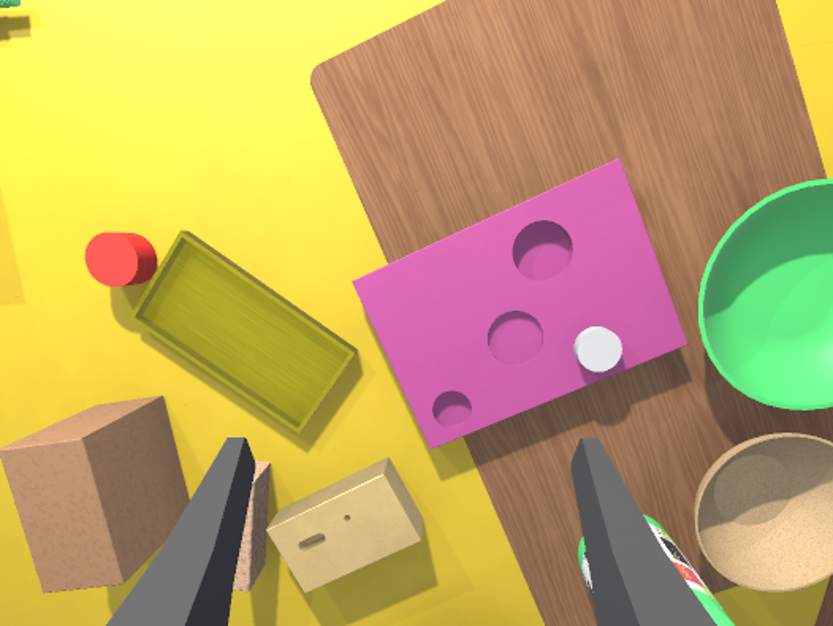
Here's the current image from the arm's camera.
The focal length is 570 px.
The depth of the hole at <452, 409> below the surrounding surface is 0.8 cm.
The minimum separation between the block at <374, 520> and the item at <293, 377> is 4.7 cm.
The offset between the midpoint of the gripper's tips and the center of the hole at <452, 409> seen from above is 6.4 cm.
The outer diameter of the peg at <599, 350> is 2.7 cm.
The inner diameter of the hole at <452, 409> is 2.6 cm.
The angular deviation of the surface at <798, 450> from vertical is 40°.
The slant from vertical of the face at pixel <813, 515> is 42°.
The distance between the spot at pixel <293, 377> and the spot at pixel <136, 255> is 12.7 cm.
